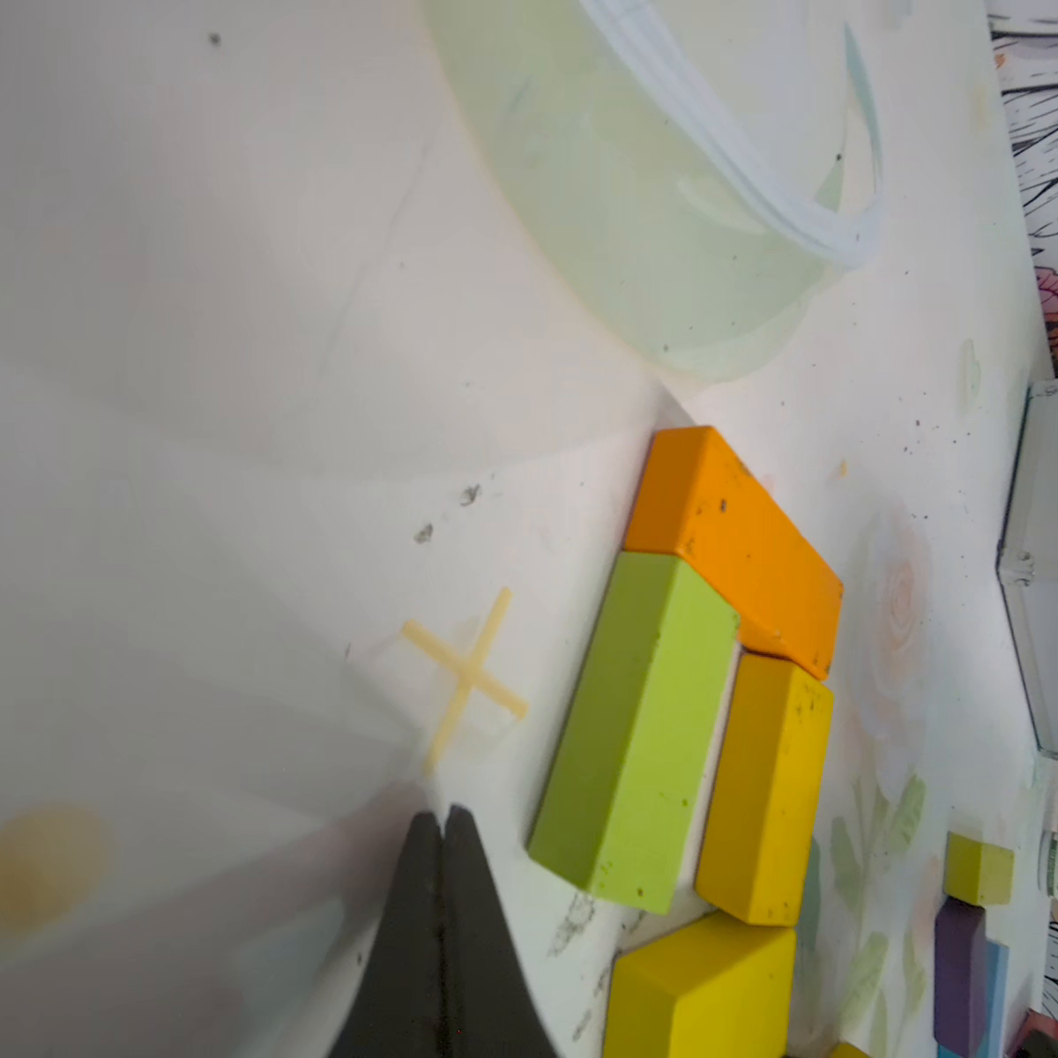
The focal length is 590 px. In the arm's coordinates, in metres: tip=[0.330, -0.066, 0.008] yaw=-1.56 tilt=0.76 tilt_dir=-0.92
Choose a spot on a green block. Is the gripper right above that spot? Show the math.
Green block: pixel (622, 791)
Going straight down, the gripper lands at: (432, 835)
Offset right in the image: about 0.035 m
Offset up in the image: about 0.002 m
Image right, in the arm's axes = (cos(yaw), sin(yaw)) = (cos(-1.56), sin(-1.56)) = (0.011, -1.000)
Image up, in the arm's axes = (-sin(yaw), cos(yaw)) = (1.000, 0.011)
Move = offset right * image right + offset up * image up = 0.035 * (0.011, -1.000) + 0.002 * (1.000, 0.011) = (0.002, -0.035) m
Target = tip + move = (0.330, -0.066) + (0.002, -0.035) = (0.332, -0.101) m
Length of the move = sqrt(0.002^2 + (-0.035)^2) = 0.035 m
Lined up (within 0.02 m)? 0.035 >= 0.02, so no
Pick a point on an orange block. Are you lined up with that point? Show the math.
Orange block: pixel (704, 516)
Going straight down, the gripper lands at: (432, 835)
Offset right in the image: about 0.063 m
Offset up in the image: about 0.048 m
Image right, in the arm's axes = (cos(yaw), sin(yaw)) = (cos(-1.56), sin(-1.56)) = (0.011, -1.000)
Image up, in the arm's axes = (-sin(yaw), cos(yaw)) = (1.000, 0.011)
Move = offset right * image right + offset up * image up = 0.063 * (0.011, -1.000) + 0.048 * (1.000, 0.011) = (0.049, -0.062) m
Target = tip + move = (0.330, -0.066) + (0.049, -0.062) = (0.379, -0.128) m
Length of the move = sqrt(0.049^2 + (-0.062)^2) = 0.079 m
Lined up (within 0.02 m)? 0.079 >= 0.02, so no
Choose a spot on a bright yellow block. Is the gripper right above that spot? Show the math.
Bright yellow block: pixel (757, 839)
Going straight down, the gripper lands at: (432, 835)
Offset right in the image: about 0.090 m
Offset up in the image: about -0.027 m
Image right, in the arm's axes = (cos(yaw), sin(yaw)) = (cos(-1.56), sin(-1.56)) = (0.011, -1.000)
Image up, in the arm's axes = (-sin(yaw), cos(yaw)) = (1.000, 0.011)
Move = offset right * image right + offset up * image up = 0.090 * (0.011, -1.000) + (-0.027) * (1.000, 0.011) = (-0.026, -0.090) m
Target = tip + move = (0.330, -0.066) + (-0.026, -0.090) = (0.304, -0.156) m
Length of the move = sqrt((-0.026)^2 + (-0.090)^2) = 0.094 m
Lined up (within 0.02 m)? 0.094 >= 0.02, so no
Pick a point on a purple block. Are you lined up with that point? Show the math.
Purple block: pixel (963, 949)
Going straight down, the gripper lands at: (432, 835)
Offset right in the image: about 0.314 m
Offset up in the image: about -0.159 m
Image right, in the arm's axes = (cos(yaw), sin(yaw)) = (cos(-1.56), sin(-1.56)) = (0.011, -1.000)
Image up, in the arm's axes = (-sin(yaw), cos(yaw)) = (1.000, 0.011)
Move = offset right * image right + offset up * image up = 0.314 * (0.011, -1.000) + (-0.159) * (1.000, 0.011) = (-0.156, -0.316) m
Target = tip + move = (0.330, -0.066) + (-0.156, -0.316) = (0.174, -0.382) m
Length of the move = sqrt((-0.156)^2 + (-0.316)^2) = 0.352 m
Lined up (within 0.02 m)? 0.352 >= 0.02, so no
